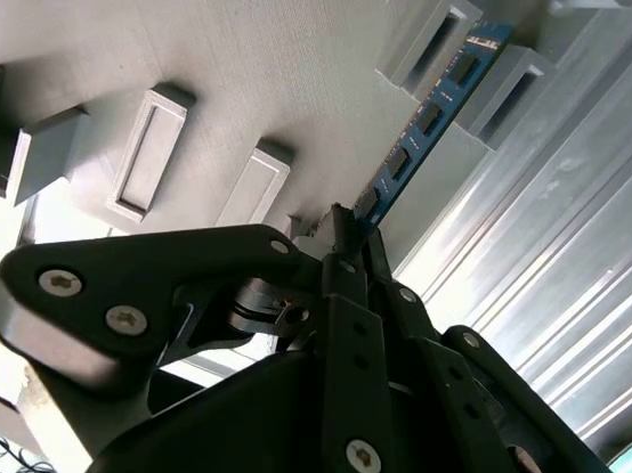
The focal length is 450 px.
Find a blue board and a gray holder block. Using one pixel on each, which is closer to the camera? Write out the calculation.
Blue board: pixel (485, 40), depth: about 13.7 cm
Gray holder block: pixel (520, 73), depth: about 16.2 cm
Compare the depths: 13.7 < 16.2
Answer: blue board
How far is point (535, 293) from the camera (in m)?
0.244
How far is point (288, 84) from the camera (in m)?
0.184
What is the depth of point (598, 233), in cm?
22.5
